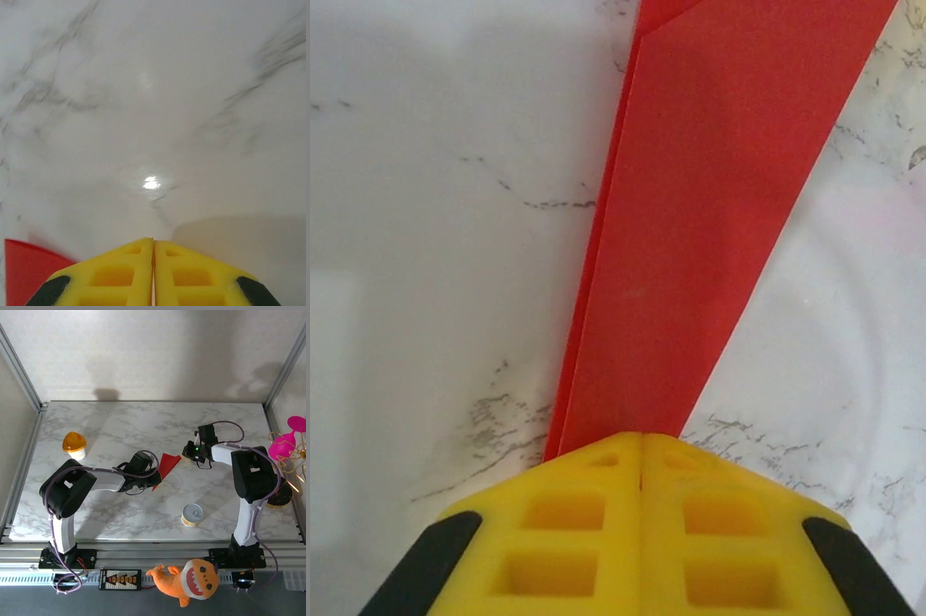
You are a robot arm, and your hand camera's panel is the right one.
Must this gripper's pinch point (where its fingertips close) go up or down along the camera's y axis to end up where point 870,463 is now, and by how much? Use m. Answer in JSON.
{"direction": "down", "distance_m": 0.019}

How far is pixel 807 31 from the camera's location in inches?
3.97

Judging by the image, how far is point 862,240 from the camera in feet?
0.442

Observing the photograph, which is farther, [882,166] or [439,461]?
[882,166]

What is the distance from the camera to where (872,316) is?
143mm

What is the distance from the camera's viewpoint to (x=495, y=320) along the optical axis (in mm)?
76

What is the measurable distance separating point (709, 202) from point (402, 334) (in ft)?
0.187

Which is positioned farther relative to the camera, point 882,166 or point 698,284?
point 882,166

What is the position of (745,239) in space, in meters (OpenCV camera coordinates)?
(0.026, -0.014, 0.100)

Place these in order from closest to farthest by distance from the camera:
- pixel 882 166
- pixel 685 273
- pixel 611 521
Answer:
pixel 611 521 < pixel 685 273 < pixel 882 166

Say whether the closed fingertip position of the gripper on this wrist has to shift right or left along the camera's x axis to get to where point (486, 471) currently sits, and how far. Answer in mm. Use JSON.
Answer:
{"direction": "left", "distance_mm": 25}

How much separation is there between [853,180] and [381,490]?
12.5cm

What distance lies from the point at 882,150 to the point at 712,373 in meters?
0.084

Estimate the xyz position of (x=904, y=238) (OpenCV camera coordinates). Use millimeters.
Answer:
(87, -21, 149)

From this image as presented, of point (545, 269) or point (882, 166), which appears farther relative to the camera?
point (882, 166)

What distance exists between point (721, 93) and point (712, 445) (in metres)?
0.071

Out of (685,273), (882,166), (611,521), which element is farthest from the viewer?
(882,166)

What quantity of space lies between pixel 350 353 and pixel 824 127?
10.4 centimetres

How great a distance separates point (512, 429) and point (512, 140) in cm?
4.4

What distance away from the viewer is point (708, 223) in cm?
9.3

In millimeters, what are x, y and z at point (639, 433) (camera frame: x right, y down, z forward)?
(4, 22, 90)

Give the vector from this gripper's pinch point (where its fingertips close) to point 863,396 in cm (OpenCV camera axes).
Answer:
(6.8, -0.3, 5.1)

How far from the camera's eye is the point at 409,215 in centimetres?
6.7

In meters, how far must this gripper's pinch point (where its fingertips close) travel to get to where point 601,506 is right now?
0.026

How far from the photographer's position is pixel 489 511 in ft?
0.216

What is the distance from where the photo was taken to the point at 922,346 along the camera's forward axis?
0.544ft

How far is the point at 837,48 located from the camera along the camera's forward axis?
0.354ft
